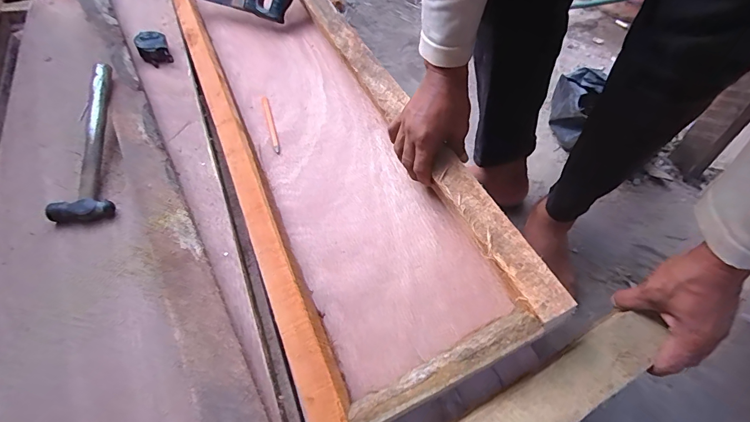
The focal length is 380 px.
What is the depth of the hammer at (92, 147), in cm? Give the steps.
Edges: (96, 63), (100, 220)
Real size across the line of sight ≈ 24.3 cm
Size in the image = sqrt((100 - 96)^2 + (220 - 63)^2) = 157 px
Depth = focal length * real size / size in the image = 380 * 24.3 / 157 = 58.8 cm
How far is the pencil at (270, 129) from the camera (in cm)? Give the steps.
Edges: (263, 96), (278, 154)
Real size across the line of sight ≈ 11.1 cm
Size in the image = sqrt((278 - 263)^2 + (154 - 96)^2) = 60 px
Depth = focal length * real size / size in the image = 380 * 11.1 / 60 = 70.3 cm
